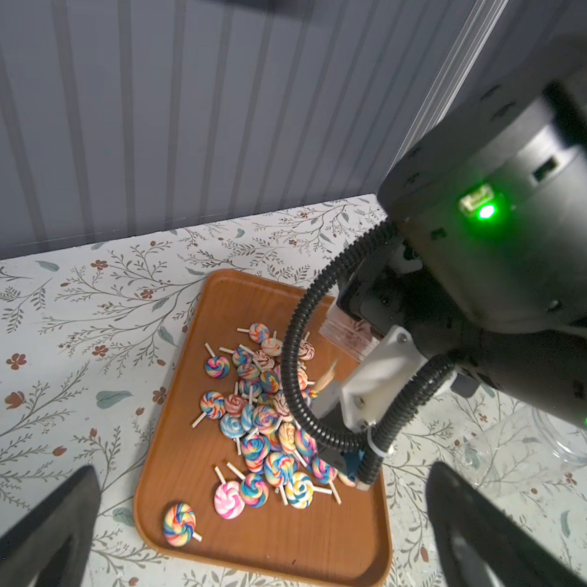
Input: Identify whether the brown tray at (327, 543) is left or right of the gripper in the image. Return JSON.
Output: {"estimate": "right"}
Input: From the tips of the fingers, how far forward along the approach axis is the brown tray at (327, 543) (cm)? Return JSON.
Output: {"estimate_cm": 9.9}
